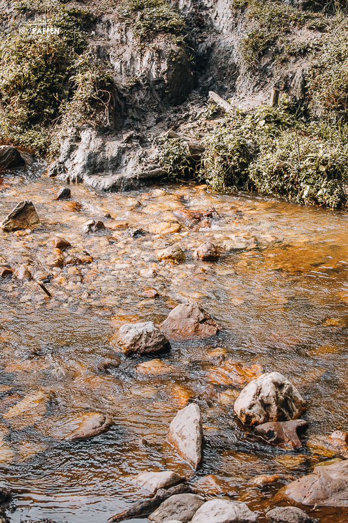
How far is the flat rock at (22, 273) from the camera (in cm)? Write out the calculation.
Endpoints: (14, 273), (30, 273)
Real size ≈ 20.1 cm
Apparent size = 30 − 14 = 16 px
Focal length ≈ 390 px
Distance from the camera = focal length × real size / apparent size = 390 × 20.1 / 16 = 489.9 cm
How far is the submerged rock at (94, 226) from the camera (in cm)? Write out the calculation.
Endpoints: (81, 227), (104, 225)
Real size ≈ 37.3 cm
Apparent size = √((104 − 81)² + (227 − 225)²) = 23 px
Distance from the camera = focal length × real size / apparent size = 390 × 37.3 / 23 = 632.5 cm
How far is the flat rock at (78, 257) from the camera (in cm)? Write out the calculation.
Endpoints: (64, 258), (93, 260)
Real size ≈ 39.6 cm
Apparent size = √((93 − 64)² + (260 − 258)²) = 29 px
Distance from the camera = focal length × real size / apparent size = 390 × 39.6 / 29 = 532.6 cm
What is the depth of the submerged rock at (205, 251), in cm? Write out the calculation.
Endpoints: (192, 254), (218, 254)
Real size ≈ 37.0 cm
Apparent size = 218 − 192 = 26 px
Distance from the camera = focal length × real size / apparent size = 390 × 37.0 / 26 = 555.0 cm
